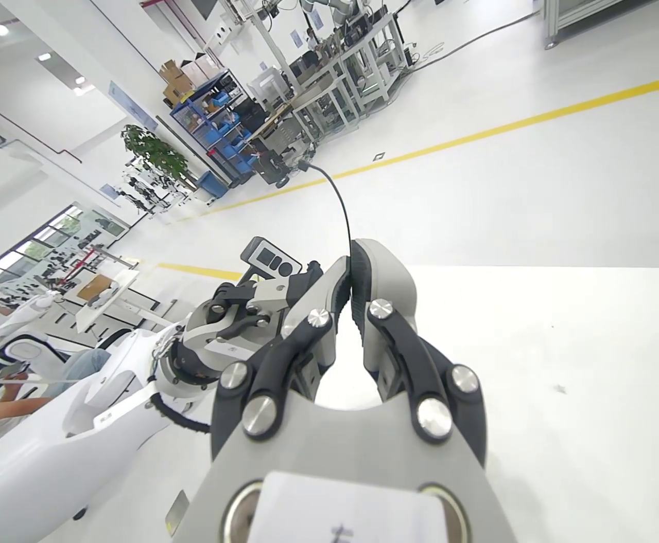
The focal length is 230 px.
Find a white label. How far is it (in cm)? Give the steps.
Position in the image: (298, 508)
Edges: (257, 507), (441, 507)
Size in pixels = 441 - 257 = 184 px
Real size ≈ 3.6 cm
Distance from the camera = focal length * real size / size in pixels = 230 * 3.6 / 184 = 4.5 cm
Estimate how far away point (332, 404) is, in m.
0.41
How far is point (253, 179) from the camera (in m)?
4.73
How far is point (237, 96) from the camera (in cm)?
426.6
